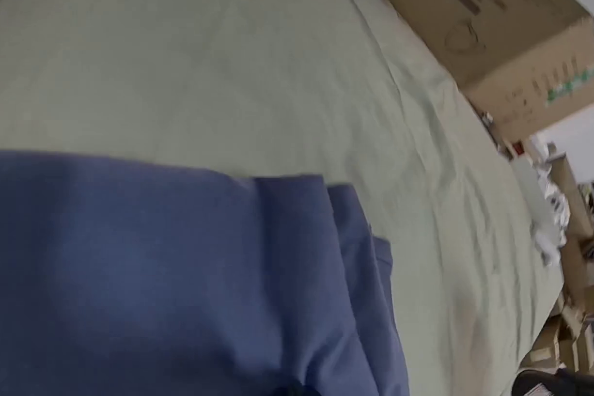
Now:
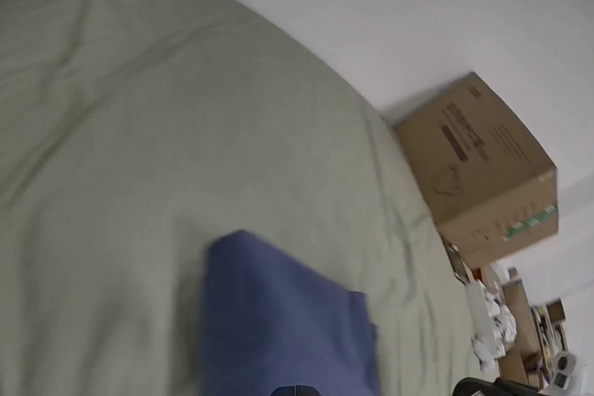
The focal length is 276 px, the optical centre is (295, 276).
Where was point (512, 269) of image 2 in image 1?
[551, 145]
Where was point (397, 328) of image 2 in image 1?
[435, 229]
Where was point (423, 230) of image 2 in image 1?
[445, 91]
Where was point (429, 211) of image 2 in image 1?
[448, 73]
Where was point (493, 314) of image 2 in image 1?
[549, 195]
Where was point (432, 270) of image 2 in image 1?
[470, 142]
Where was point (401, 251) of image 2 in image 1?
[421, 114]
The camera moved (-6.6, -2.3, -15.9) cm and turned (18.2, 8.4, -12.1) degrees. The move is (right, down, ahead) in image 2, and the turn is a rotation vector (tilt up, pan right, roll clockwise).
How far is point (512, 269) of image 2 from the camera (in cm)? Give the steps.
In image 1: (551, 145)
Lens distortion: too large to triangulate
Depth by eye ~ 229.9 cm
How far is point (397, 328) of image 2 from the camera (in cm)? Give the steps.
In image 1: (435, 229)
Lens distortion: too large to triangulate
Depth by eye ~ 40.5 cm
